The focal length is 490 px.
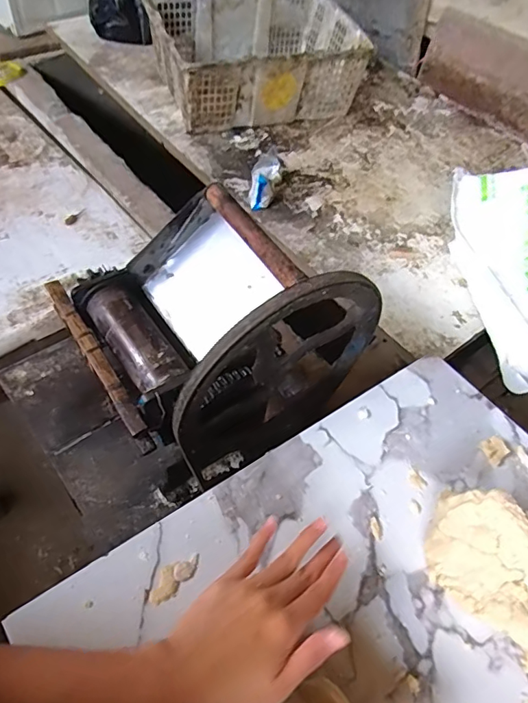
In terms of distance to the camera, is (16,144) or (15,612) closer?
(15,612)

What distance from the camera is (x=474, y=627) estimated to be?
39.4cm

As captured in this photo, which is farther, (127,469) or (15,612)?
(127,469)

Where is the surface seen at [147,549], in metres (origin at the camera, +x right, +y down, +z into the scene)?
(-0.098, 0.167, 0.404)

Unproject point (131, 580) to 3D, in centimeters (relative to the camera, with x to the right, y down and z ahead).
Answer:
(-10.8, 18.6, 38.8)

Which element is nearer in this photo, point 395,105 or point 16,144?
point 16,144

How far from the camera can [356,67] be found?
3.928 feet

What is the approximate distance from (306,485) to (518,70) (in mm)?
1327

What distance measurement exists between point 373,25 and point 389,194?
2.385 feet

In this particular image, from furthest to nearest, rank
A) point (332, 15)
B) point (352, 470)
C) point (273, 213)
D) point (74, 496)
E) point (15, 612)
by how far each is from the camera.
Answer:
1. point (332, 15)
2. point (273, 213)
3. point (74, 496)
4. point (352, 470)
5. point (15, 612)

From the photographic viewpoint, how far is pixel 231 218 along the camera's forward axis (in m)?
0.53

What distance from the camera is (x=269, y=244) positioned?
1.662 ft

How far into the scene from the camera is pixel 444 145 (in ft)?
4.15

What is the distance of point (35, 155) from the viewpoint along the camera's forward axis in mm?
1117

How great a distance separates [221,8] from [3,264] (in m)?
0.88

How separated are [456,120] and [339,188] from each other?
476 millimetres

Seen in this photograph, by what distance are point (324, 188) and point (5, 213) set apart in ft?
2.20

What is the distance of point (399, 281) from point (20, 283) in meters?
0.70

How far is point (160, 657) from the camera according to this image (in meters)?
0.31

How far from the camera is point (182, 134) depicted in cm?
115.9

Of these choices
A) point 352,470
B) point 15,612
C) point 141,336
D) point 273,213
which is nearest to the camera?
point 15,612

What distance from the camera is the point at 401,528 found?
44.1 cm

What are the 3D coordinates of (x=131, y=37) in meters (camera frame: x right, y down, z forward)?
(-0.358, -0.844, 1.354)
